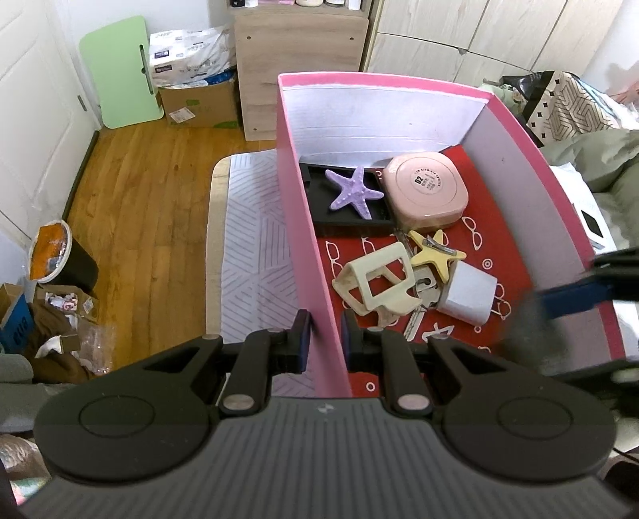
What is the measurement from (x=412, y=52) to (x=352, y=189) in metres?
0.96

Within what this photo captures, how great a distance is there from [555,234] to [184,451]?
262mm

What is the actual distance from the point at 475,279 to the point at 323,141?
17.3 cm

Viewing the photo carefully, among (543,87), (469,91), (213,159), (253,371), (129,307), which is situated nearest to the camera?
(253,371)

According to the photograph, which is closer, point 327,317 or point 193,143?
point 327,317

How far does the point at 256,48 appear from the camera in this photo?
2.713 feet

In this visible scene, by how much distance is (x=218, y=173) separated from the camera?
26.8 centimetres

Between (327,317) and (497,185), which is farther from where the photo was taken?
(497,185)

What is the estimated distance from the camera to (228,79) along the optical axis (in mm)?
1027

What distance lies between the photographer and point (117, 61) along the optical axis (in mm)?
894

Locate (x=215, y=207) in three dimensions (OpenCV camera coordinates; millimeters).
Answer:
(-97, -37, 251)

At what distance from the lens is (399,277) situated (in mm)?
214

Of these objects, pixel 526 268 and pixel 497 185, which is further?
pixel 497 185

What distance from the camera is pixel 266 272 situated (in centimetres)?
22.1

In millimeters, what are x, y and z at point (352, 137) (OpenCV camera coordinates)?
(24, -99, 251)

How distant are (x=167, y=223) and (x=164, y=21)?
2.918ft

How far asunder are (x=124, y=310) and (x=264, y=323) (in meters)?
0.92

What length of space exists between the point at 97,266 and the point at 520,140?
1247mm

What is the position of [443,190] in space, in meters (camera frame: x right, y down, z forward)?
(0.102, -0.051, 0.241)

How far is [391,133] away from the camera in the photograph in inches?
9.98

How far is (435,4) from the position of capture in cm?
67.7

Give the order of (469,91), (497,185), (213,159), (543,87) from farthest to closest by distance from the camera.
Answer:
(213,159) → (543,87) → (497,185) → (469,91)

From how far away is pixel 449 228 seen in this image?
0.25 meters
